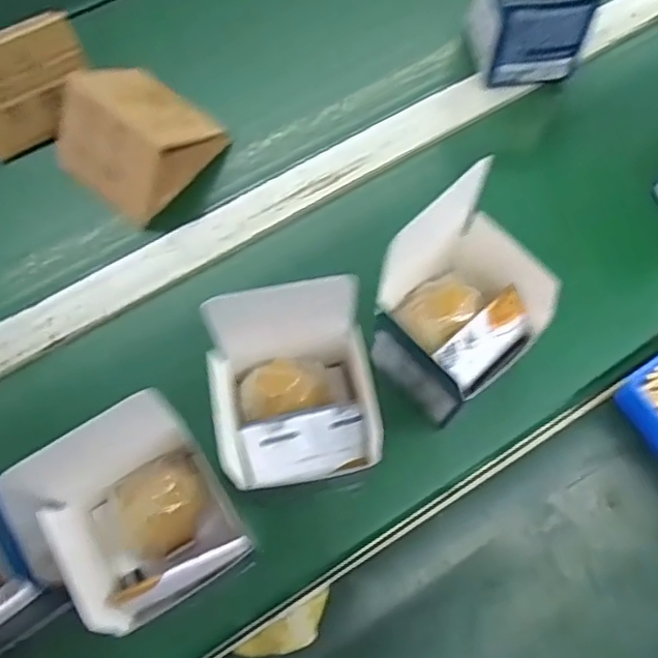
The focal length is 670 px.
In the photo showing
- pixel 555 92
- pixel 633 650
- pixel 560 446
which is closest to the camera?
pixel 633 650

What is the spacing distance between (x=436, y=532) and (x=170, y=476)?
0.648 ft

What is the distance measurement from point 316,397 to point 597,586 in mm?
235

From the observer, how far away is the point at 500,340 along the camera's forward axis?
0.445 m

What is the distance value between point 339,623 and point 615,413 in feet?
0.825

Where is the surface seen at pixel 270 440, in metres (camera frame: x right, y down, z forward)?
(-0.036, 0.069, 0.414)

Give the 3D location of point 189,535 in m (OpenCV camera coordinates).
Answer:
(-0.085, 0.126, 0.405)

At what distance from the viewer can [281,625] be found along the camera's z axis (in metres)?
0.450

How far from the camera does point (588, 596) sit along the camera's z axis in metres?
0.450

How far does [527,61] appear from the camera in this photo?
0.580 metres

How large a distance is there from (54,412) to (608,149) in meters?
0.551

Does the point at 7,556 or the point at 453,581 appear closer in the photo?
the point at 7,556

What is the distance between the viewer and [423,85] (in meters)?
0.615

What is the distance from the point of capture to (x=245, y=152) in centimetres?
57.3

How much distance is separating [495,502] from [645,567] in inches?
4.29

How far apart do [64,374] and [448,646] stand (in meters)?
0.392

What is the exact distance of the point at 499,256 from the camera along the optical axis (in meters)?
0.436

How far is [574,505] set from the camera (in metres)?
0.474

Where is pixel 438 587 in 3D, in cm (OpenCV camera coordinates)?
(7.5, 17.8, 45.9)

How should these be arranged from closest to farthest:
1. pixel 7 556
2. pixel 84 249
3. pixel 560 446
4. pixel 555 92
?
1. pixel 7 556
2. pixel 560 446
3. pixel 84 249
4. pixel 555 92

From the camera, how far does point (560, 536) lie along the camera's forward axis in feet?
1.526

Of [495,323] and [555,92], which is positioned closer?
[495,323]

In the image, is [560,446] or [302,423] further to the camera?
[560,446]
